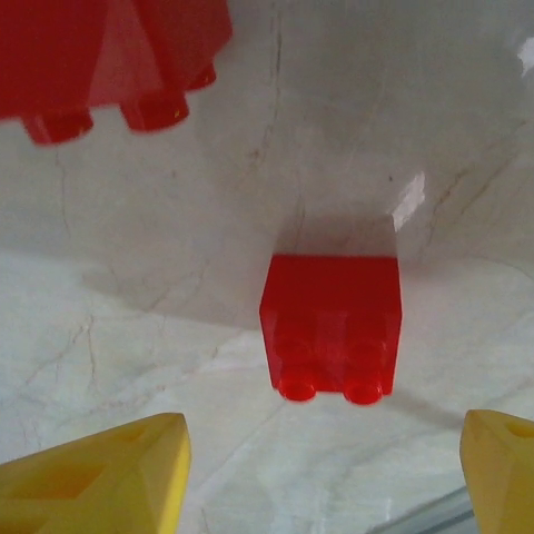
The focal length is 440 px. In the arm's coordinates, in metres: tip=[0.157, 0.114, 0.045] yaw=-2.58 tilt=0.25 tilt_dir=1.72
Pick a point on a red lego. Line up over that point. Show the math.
Red lego: at (330, 328)
Where the gripper would land: (329, 371)
Gap right in the picture ≈ 0.000 m
Gap up in the picture ≈ 0.014 m
Picture right, in the arm's axes = (cos(yaw), sin(yaw)) = (cos(-2.58), sin(-2.58)) = (-0.846, -0.533)
Picture up, in the arm's axes = (-sin(yaw), cos(yaw)) = (0.533, -0.846)
Move = gap right × picture right + gap up × picture up = 0.000 × (-0.846, -0.533) + 0.014 × (0.533, -0.846) = (0.007, -0.012) m
New position = tip + move = (0.157, 0.114) + (0.007, -0.012) = (0.164, 0.102) m
Distance to move = √(0.007² + (-0.012)²) = 0.014 m
Lined up before the move (within 0.02 m)? 0.014 < 0.02, so yes
